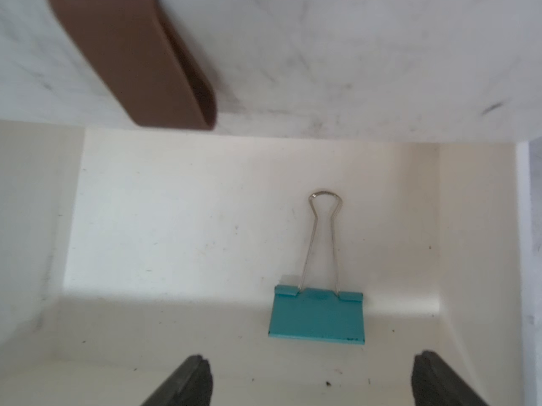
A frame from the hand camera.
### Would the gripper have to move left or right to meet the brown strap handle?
left

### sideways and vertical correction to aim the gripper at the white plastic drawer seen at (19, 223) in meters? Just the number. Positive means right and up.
[-0.150, 0.016]

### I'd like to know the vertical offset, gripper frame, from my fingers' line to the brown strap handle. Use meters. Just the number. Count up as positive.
0.088

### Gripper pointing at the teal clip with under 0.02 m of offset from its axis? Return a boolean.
false

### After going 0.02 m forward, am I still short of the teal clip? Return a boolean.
true

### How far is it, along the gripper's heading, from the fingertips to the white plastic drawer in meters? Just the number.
0.063

